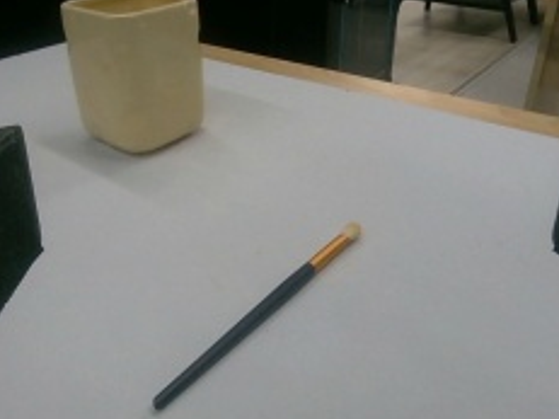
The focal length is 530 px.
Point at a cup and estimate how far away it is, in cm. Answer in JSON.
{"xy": [129, 27], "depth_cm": 36.1}
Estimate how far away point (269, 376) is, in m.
0.228
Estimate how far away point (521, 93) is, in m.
2.445
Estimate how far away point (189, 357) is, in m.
0.239
